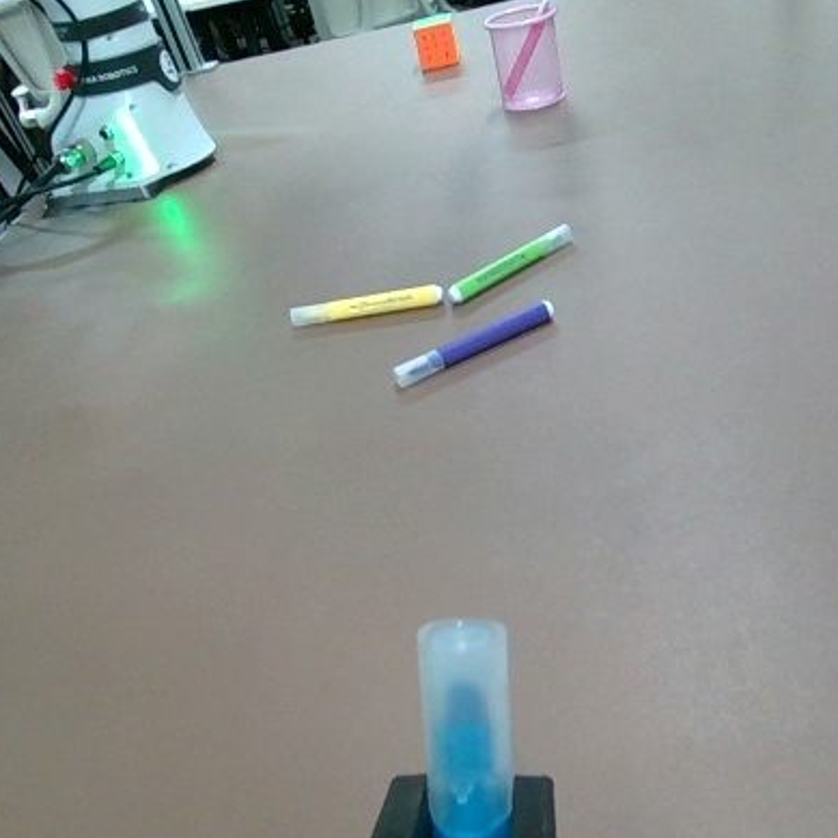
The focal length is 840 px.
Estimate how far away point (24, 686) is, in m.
0.452
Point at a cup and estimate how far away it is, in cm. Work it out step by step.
Location: (524, 33)
Endpoints: (497, 62), (557, 53)
Span in the image = √((557 - 497)² + (62 - 53)²) = 61 px
Real span ≈ 7.3 cm
Depth = focal length · real span / span in the image = 840 · 7.3 / 61 = 100.5 cm
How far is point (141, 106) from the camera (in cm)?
102.7
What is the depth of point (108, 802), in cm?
38.5
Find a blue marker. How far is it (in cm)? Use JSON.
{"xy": [462, 651], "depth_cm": 14.4}
